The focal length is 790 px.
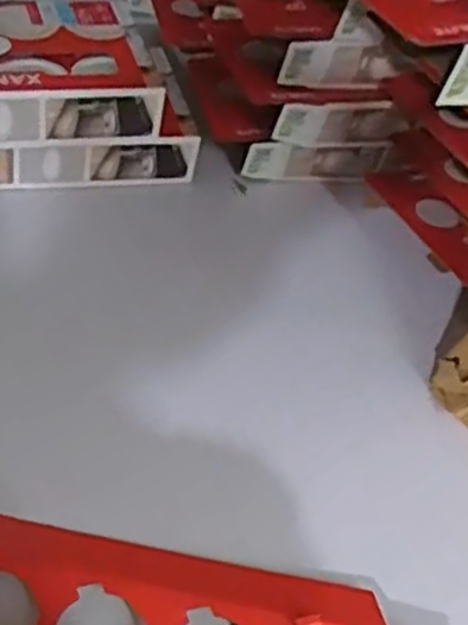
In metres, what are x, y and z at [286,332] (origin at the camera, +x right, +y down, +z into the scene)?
(0.048, 0.022, 0.786)

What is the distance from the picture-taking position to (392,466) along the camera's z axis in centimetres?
71.3

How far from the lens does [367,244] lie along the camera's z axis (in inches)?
36.21

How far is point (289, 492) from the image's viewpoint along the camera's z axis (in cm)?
65.4

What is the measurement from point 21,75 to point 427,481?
53.1 cm

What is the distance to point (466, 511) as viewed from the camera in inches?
27.05

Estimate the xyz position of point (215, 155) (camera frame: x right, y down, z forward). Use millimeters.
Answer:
(-25, -169, 912)

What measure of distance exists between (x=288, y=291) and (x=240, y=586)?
1.165 feet

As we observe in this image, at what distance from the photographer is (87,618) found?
51.0 centimetres

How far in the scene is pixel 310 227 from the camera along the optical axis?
0.920m

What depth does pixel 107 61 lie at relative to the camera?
32.68 inches

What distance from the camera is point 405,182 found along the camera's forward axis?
35.31 inches

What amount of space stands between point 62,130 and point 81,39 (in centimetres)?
10.8

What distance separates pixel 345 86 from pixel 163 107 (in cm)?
18.7

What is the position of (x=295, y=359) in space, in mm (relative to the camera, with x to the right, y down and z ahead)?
(55, 47, 765)

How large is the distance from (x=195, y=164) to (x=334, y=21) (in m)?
0.201

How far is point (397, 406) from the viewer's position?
30.35 inches
